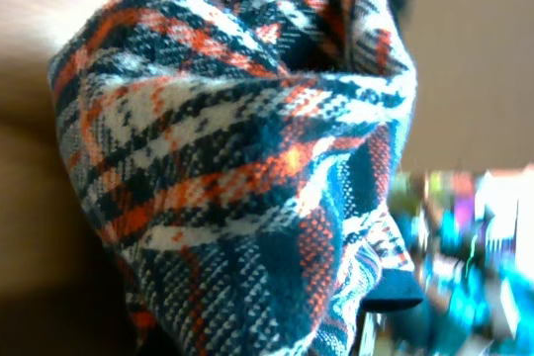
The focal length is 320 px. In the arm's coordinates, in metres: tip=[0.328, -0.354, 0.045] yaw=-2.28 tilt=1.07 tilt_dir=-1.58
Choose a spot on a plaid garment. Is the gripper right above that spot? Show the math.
Plaid garment: pixel (233, 103)
Where the gripper would land: (107, 273)
Error right in the picture ≈ -0.029 m, after correcting for the viewing angle (in raw pixels, the point is right of the landing spot)
Error up in the picture ≈ 0.045 m
Picture right, in the arm's axes = (cos(yaw), sin(yaw)) = (cos(-2.28), sin(-2.28)) = (-0.651, -0.759)
Picture up, in the arm's axes = (-sin(yaw), cos(yaw)) = (0.759, -0.651)
Move = error right × picture right + error up × picture up = -0.029 × (-0.651, -0.759) + 0.045 × (0.759, -0.651) = (0.053, -0.007) m
New position = tip + move = (0.328, -0.354) + (0.053, -0.007) = (0.381, -0.361) m
Length of the move = √(0.053² + (-0.007)²) = 0.053 m
Lined up (within 0.02 m)? 0.053 ≥ 0.02, so no
